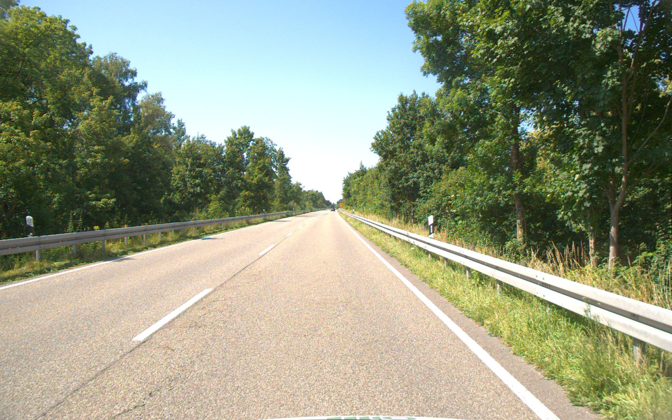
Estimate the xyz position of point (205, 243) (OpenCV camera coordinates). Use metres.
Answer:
(-5.91, 1.51, 24.49)

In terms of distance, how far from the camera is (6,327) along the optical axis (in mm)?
7269

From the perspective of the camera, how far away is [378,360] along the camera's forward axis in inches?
228

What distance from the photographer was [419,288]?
10928mm

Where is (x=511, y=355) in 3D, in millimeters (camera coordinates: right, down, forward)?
(1813, 1517, 6036)

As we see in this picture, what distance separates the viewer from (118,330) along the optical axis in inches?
278

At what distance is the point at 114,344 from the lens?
6.39 meters

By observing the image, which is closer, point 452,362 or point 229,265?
point 452,362

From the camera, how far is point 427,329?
7249 mm

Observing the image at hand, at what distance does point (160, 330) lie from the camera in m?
7.13

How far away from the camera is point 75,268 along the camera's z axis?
1400 centimetres

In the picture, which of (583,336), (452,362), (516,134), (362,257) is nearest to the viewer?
(583,336)

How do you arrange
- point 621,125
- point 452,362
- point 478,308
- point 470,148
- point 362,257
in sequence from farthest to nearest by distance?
point 470,148
point 362,257
point 621,125
point 478,308
point 452,362

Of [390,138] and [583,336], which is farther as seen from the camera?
[390,138]

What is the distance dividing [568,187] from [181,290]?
880 cm

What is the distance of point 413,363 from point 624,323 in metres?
1.98

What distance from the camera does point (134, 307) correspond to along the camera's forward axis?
874 centimetres

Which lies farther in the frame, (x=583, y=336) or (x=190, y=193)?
(x=190, y=193)

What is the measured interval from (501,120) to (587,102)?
827 cm

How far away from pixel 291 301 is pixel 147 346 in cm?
325

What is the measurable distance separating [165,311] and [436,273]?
5.70 m

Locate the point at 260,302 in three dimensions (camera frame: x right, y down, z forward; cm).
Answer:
(-132, 148, 920)

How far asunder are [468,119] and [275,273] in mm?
12261
